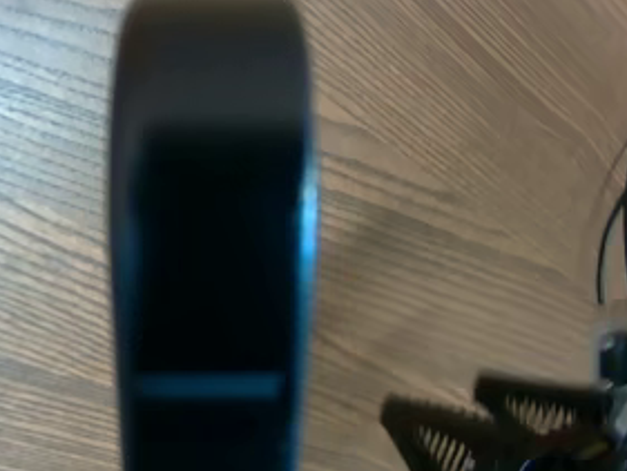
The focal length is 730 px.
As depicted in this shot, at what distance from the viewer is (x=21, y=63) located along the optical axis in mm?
301

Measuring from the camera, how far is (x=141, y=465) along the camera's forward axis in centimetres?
5.3

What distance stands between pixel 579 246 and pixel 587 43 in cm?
16.4

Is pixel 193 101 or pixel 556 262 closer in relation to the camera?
pixel 193 101

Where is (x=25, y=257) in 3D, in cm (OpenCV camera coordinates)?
(-13.2, 1.0, 31.9)

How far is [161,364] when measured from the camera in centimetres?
5.1

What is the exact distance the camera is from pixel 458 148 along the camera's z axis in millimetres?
506

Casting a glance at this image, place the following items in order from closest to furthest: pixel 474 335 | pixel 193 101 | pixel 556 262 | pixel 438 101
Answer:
1. pixel 193 101
2. pixel 438 101
3. pixel 474 335
4. pixel 556 262

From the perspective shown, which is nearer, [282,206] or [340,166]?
[282,206]

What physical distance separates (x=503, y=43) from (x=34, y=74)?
1.083 ft

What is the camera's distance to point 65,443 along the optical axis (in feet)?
1.151

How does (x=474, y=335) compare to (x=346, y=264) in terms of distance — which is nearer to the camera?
(x=346, y=264)

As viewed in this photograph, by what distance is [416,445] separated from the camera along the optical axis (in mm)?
370

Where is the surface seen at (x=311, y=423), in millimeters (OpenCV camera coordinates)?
(-3, 120, 465)

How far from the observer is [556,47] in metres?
0.558

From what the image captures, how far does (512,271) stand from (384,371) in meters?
0.143

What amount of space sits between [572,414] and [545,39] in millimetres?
276

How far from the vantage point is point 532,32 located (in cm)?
53.4

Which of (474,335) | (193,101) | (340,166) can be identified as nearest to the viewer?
(193,101)

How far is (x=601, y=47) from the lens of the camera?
59.6 centimetres

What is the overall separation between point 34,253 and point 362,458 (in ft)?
0.941

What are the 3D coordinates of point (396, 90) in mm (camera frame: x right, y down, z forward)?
(48, -88, 456)

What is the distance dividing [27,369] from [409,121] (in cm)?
27.5
